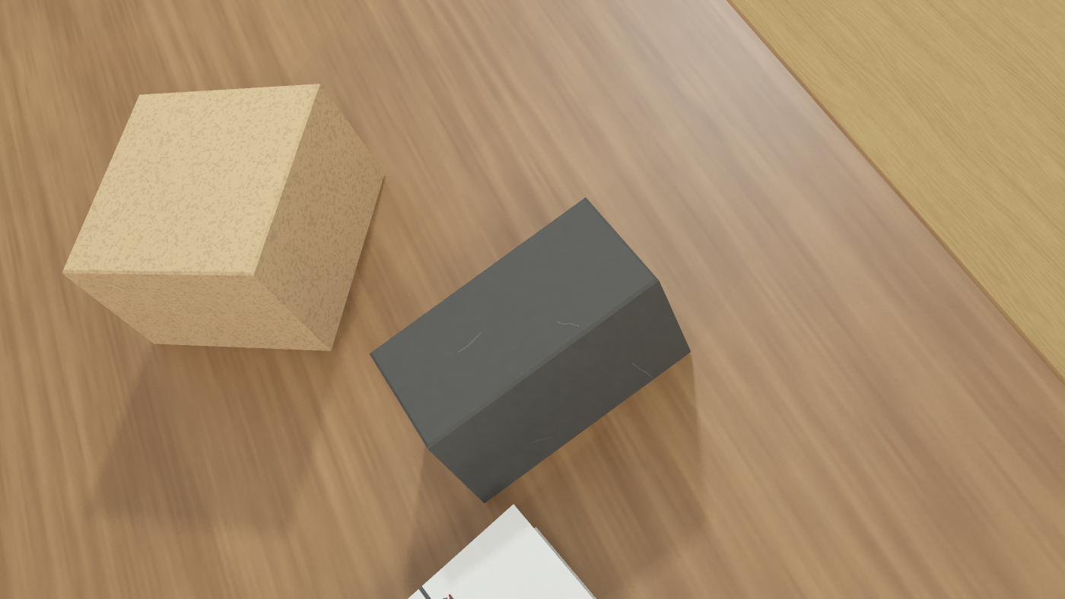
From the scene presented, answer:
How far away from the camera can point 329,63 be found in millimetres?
443

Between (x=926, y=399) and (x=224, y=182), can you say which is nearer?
(x=926, y=399)

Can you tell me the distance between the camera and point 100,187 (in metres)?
0.371

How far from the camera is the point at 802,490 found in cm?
30.0

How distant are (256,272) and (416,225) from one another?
71mm

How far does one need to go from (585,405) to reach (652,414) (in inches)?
0.81

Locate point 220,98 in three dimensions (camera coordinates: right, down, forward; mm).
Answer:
(-103, -67, 374)

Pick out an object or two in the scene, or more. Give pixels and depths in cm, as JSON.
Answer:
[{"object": "box", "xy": [230, 219], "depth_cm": 34.5}]

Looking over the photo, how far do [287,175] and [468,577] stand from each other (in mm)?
135

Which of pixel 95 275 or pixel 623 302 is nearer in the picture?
pixel 623 302

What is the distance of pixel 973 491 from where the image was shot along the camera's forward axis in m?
0.286

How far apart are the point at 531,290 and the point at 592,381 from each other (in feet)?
0.102

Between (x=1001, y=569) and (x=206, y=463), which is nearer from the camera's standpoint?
(x=1001, y=569)

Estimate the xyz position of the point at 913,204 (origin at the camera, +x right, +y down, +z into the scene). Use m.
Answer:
(0.380, -0.095, 1.125)

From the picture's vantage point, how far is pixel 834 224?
337 mm

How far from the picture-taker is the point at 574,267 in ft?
1.002

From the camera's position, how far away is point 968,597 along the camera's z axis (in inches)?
10.81

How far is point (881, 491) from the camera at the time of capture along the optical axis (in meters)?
0.294
